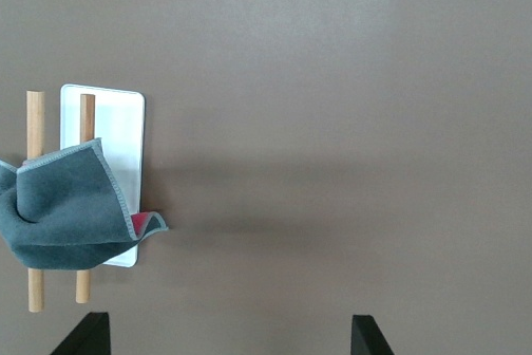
Input: Would the soft dark grey cloth at <57, 207> appear on the right or left if this photo were shown unmirrored?
Output: Left
Input: If the camera swivels sideways, in which direction, right or left, does the soft dark grey cloth at <57, 207> get centred before it is lost?
Output: Left
